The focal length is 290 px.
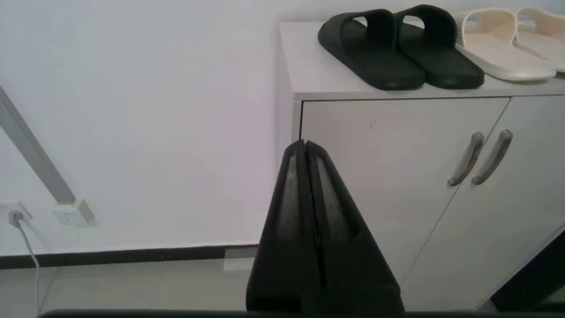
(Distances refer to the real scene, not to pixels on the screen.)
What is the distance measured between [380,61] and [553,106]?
25.2 centimetres

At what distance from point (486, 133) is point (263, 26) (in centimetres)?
44.9

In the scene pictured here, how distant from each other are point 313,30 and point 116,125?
1.686 feet

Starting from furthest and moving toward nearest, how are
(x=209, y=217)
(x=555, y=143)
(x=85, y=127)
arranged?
(x=209, y=217) → (x=85, y=127) → (x=555, y=143)

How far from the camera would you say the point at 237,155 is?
0.777m

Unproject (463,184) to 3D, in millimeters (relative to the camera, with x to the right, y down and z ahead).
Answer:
(311, 38, 474)

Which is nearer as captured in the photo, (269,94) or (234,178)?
(269,94)

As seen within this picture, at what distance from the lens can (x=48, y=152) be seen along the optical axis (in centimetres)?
72.8

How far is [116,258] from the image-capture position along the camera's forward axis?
1009 millimetres

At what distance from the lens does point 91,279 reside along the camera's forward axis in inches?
39.12

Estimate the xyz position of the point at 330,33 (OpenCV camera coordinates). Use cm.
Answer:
(7.7, -19.2, 42.6)

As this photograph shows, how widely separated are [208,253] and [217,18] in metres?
0.782

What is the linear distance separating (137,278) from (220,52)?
2.750ft

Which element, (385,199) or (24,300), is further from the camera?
(24,300)

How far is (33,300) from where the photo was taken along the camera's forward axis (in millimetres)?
945

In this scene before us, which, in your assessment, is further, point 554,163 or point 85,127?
point 85,127

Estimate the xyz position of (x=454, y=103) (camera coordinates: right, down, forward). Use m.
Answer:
(0.230, -0.076, 0.370)

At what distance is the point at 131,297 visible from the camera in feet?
3.161

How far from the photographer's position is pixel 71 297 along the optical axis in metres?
0.955

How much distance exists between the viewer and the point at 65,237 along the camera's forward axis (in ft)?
3.085

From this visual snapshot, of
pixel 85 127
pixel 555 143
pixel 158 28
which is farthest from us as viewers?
pixel 85 127

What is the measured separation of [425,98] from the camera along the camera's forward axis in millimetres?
359

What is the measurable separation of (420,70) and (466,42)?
14.1cm
